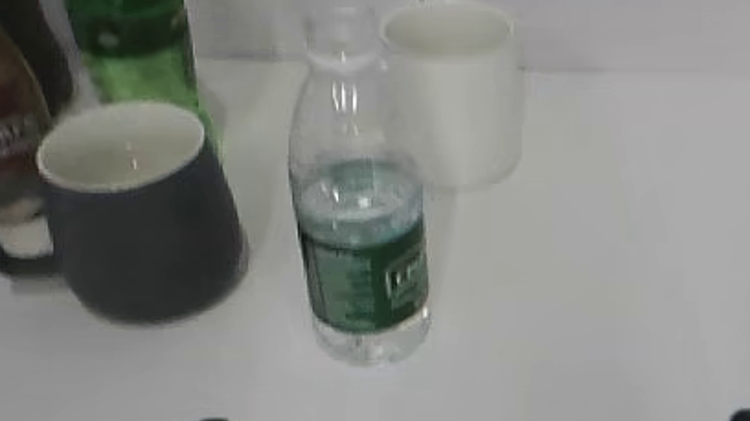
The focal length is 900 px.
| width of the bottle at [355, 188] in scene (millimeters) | 52 |
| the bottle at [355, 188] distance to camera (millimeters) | 365 |
